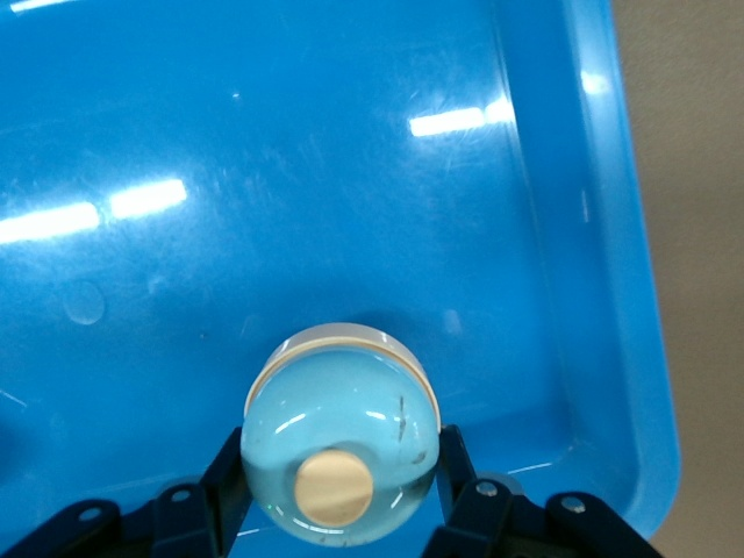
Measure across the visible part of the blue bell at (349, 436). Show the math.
Actual span ≈ 5.4 cm
Edges: (243, 423), (439, 447)
Span in the image = sqrt((439 - 243)^2 + (447 - 423)^2) = 197 px
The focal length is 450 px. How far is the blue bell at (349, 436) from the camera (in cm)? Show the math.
Distance = focal length * actual span / span in the image = 450 * 5.4 / 197 = 12.3 cm
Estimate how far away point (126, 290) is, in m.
0.170
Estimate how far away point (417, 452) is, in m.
0.119
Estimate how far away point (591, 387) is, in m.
0.163
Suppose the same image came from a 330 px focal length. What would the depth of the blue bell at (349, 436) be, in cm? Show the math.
Distance = focal length * actual span / span in the image = 330 * 5.4 / 197 = 9.0 cm
